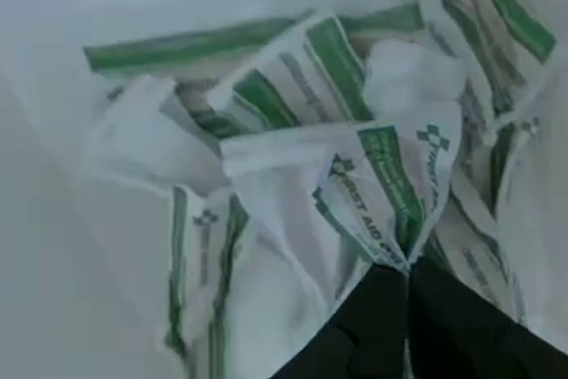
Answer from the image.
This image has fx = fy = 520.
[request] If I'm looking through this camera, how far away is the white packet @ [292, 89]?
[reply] 4.6 in
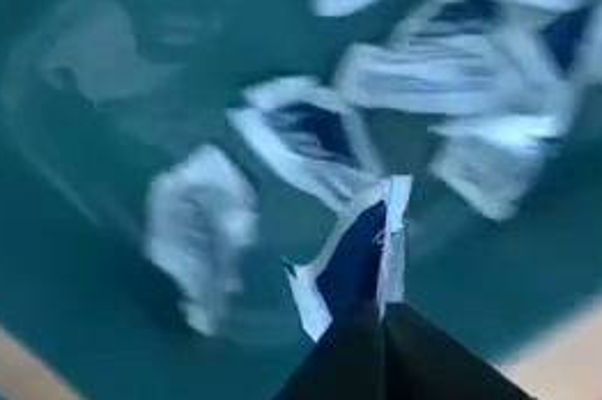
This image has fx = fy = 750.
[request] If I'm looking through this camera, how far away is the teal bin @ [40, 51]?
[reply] 7.3 in
